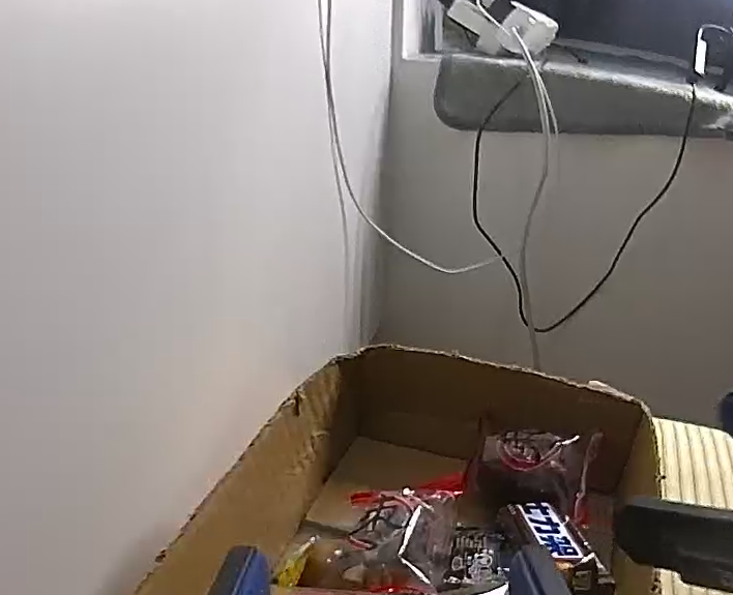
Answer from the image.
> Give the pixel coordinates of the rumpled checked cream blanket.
Not in the image.
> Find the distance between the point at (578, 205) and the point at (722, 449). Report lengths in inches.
14.4
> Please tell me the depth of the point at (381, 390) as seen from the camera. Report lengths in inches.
13.9
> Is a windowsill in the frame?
Yes.
